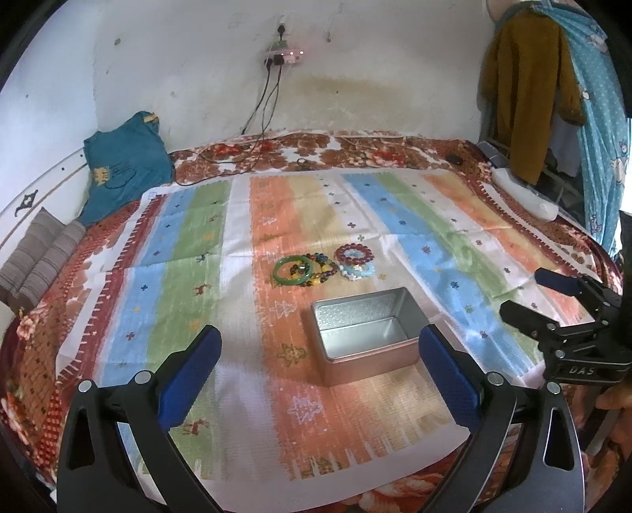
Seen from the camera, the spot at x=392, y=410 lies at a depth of 9.7 in.
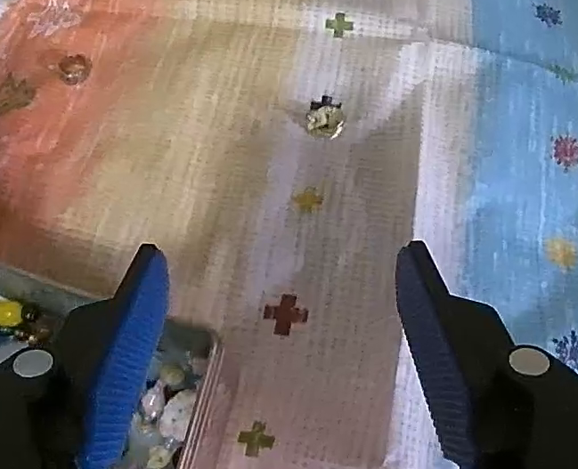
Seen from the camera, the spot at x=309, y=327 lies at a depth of 9.5 in.
